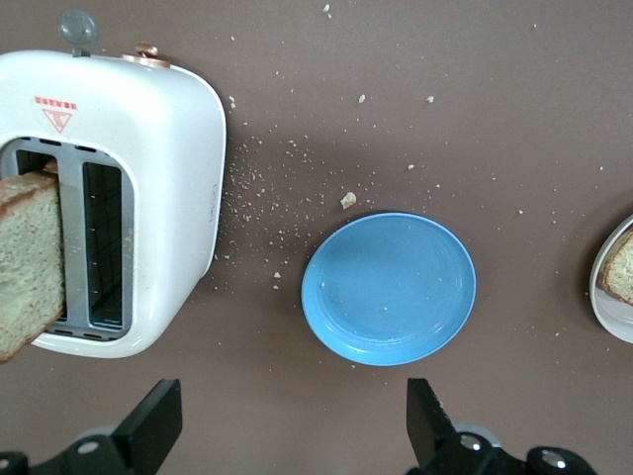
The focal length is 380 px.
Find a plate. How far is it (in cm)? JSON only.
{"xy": [388, 289], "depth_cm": 45.3}
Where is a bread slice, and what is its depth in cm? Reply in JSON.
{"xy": [32, 251], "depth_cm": 24.4}
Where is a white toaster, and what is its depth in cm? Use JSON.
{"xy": [131, 126], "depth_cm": 23.5}
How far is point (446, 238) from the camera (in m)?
0.416
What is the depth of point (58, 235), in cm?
26.6
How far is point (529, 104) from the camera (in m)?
0.381
